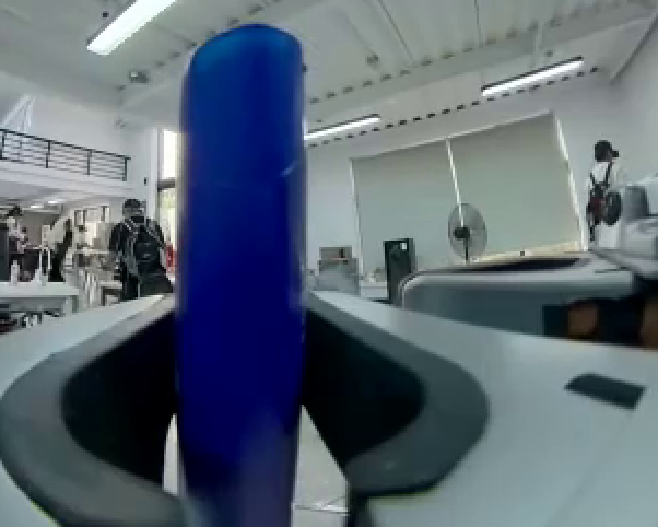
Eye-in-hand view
distance from camera to the point at x=423, y=16 (meters) = 2.29
camera-to-point at x=324, y=206 distance (meters) = 5.95
camera depth of the point at x=42, y=20 (meters) = 1.37
the point at x=232, y=5 camera distance (meters) = 1.77
the point at x=497, y=127 vs the point at x=49, y=20 depth delta (meters) = 3.45
the point at x=482, y=29 depth from viewpoint (meters) = 2.59
